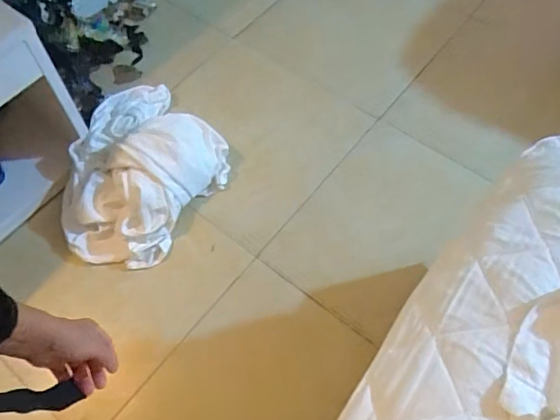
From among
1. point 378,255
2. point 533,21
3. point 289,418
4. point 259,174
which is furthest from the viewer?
point 533,21

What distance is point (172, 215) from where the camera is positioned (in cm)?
126.3

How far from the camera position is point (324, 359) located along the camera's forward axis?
45.11 inches

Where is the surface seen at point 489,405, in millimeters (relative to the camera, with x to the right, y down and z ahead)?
(252, 236, 590)

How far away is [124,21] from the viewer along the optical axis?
1.735 m

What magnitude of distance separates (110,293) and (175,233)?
0.229 metres

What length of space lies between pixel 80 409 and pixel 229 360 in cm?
35.7

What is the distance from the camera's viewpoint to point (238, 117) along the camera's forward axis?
153.8cm

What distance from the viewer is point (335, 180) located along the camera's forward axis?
1373 millimetres

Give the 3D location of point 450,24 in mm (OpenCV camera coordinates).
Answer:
(584, -637, 1675)

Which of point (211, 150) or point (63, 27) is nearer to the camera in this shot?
point (211, 150)

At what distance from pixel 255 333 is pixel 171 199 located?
1.344 feet

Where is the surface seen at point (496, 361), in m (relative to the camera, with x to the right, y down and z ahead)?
(0.272, 0.191, 0.618)

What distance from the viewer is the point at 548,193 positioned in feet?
2.415

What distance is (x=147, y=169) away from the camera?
4.067 feet

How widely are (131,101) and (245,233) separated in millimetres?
531

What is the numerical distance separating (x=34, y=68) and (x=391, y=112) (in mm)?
1017

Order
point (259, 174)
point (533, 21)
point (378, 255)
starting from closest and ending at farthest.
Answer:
point (378, 255) → point (259, 174) → point (533, 21)

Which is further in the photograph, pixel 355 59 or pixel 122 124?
pixel 355 59

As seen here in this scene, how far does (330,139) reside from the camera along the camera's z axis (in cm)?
147.1

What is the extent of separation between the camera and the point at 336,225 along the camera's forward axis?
1310 mm

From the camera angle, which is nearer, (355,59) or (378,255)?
(378,255)

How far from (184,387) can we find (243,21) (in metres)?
1.237
